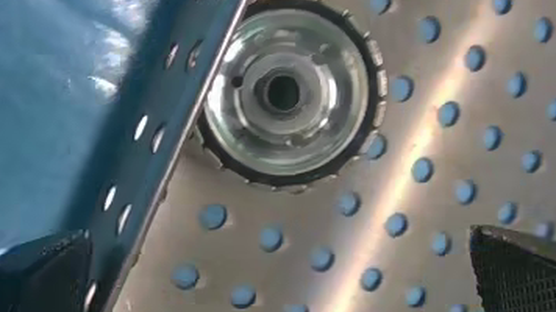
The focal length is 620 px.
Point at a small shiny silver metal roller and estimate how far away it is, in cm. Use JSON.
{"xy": [283, 89], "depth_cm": 19.1}
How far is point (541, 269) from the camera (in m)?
0.08
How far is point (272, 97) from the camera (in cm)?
19.0
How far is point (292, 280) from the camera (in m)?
0.21
